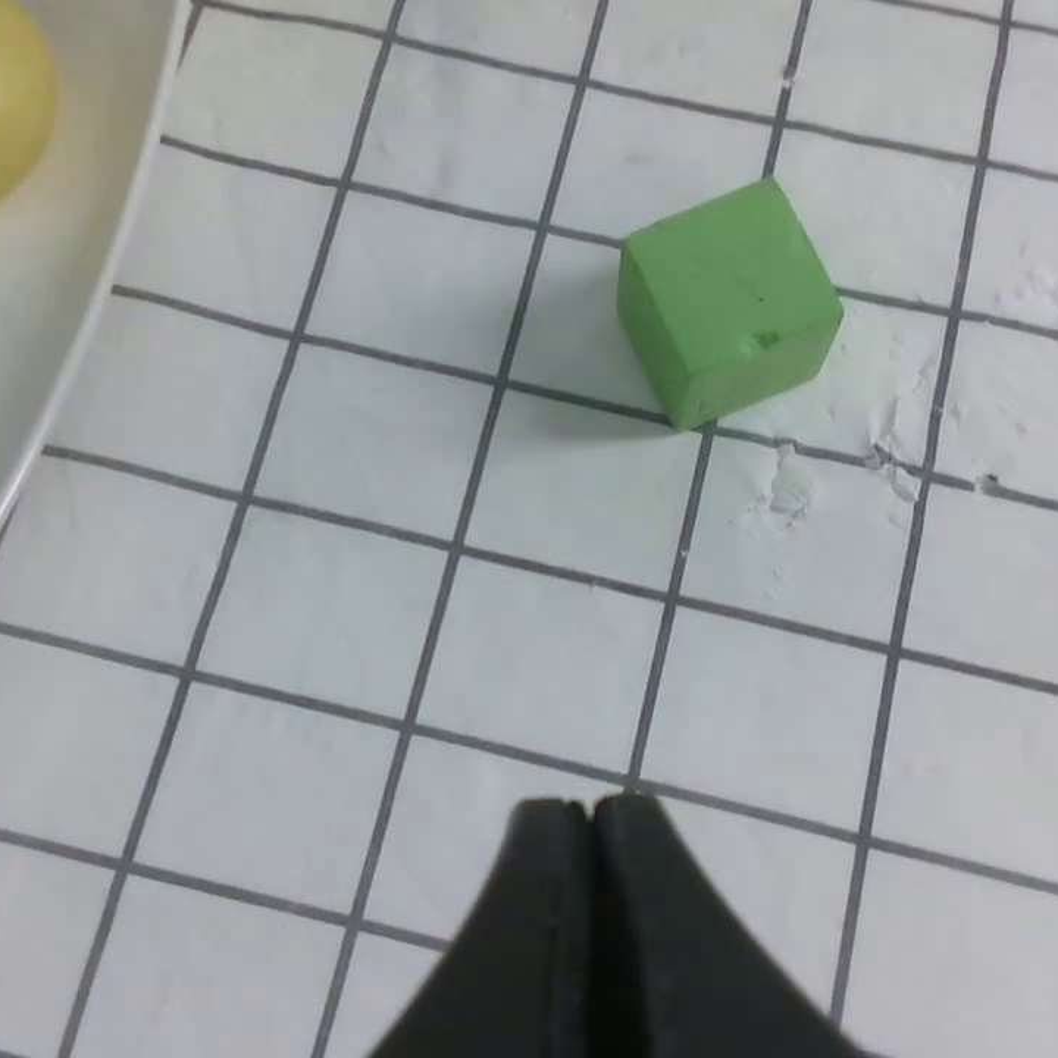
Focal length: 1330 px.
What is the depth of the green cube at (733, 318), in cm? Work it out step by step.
True size ≈ 4.4 cm
Opposite edges: (681, 213), (772, 394)
Size in pixels = √((772 - 681)² + (394 - 213)²) = 203 px
Distance = focal length × true size / size in pixels = 1330 × 4.4 / 203 = 28.8 cm
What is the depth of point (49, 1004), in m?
0.273
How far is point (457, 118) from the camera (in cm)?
32.8
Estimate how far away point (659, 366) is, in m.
0.291
